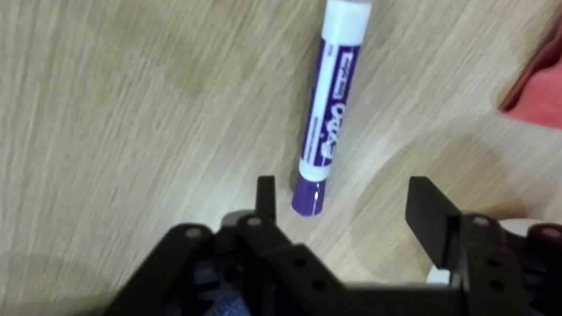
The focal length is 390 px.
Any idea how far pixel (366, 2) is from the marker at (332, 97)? Approx. 44 millimeters
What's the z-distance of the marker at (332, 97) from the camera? Approx. 187 millimeters
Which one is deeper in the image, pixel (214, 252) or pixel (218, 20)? Pixel (218, 20)
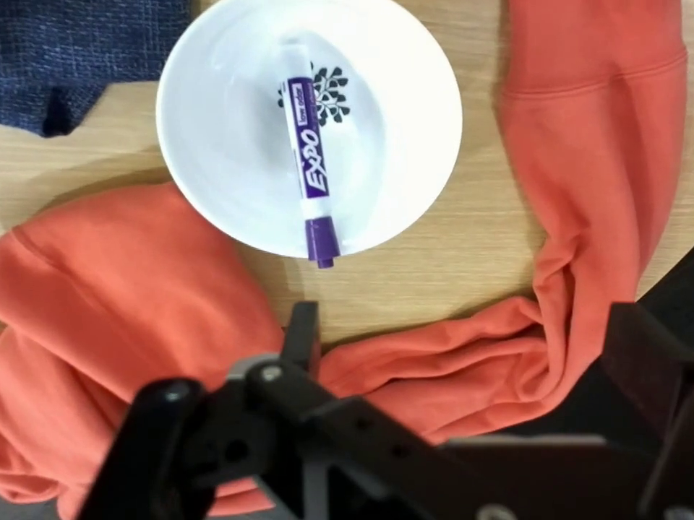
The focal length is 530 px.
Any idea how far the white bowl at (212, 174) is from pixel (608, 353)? Approx. 223 millimeters
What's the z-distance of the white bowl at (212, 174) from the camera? Approx. 299 millimeters
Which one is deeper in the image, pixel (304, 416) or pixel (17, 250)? Pixel (17, 250)
